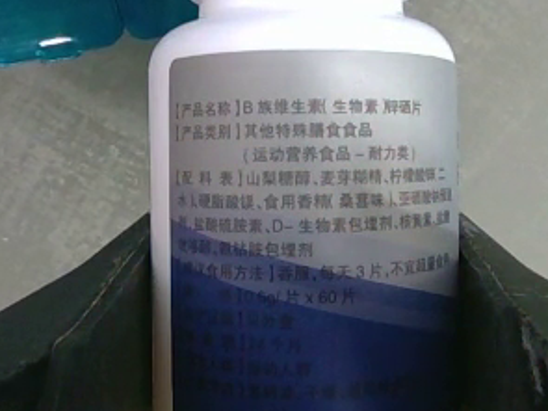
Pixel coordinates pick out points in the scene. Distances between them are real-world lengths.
The distance of the point at <71, 39> from the point at <439, 354> is about 3.6 inches.
The 3D distance between the point at <110, 207> and the point at <335, 201> comes to 4.1 inches.
In the comparison between the point at <357, 330> and the point at <71, 39>, the closer to the camera is the point at <357, 330>.
The point at <456, 331> has a depth from the camera of 4.5 inches.
The image puts the point at <335, 201> at a depth of 3.9 inches.
The point at <110, 207> is at a depth of 7.5 inches.
Seen from the camera, the point at <491, 276> lies at a depth of 4.2 inches.
